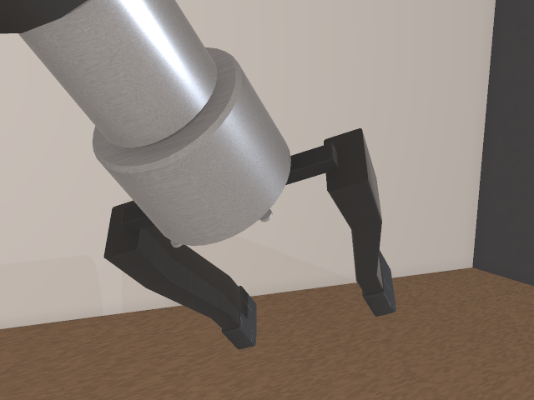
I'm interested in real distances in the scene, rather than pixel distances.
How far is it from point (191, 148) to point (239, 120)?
0.019m

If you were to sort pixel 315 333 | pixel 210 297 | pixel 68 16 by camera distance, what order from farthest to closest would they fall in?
pixel 315 333 > pixel 210 297 > pixel 68 16

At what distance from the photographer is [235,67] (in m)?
0.248

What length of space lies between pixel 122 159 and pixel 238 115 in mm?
39

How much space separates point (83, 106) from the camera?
0.231m

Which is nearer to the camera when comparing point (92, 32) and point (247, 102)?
point (92, 32)

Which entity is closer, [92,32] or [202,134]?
[92,32]

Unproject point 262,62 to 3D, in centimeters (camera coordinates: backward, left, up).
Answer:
(-392.8, 2.3, 70.1)

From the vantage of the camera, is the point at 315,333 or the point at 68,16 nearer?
the point at 68,16

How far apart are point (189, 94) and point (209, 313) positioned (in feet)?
0.406

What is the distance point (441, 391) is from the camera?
2.950 m

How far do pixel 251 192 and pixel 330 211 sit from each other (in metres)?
4.073

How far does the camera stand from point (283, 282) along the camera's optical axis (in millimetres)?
4212

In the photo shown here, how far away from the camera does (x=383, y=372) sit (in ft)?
10.236

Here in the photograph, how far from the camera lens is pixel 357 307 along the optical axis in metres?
4.004

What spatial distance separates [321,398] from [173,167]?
8.891 feet

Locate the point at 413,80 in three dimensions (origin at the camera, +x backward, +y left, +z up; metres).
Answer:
(-4.480, -0.848, 0.693)

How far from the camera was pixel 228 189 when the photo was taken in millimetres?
247

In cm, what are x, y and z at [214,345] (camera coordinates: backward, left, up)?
(-334.3, 22.5, -62.9)

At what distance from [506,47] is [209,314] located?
469.0cm

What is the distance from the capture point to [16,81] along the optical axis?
3.302 meters

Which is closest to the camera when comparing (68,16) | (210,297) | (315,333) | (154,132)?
(68,16)

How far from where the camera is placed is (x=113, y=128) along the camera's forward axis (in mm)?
233
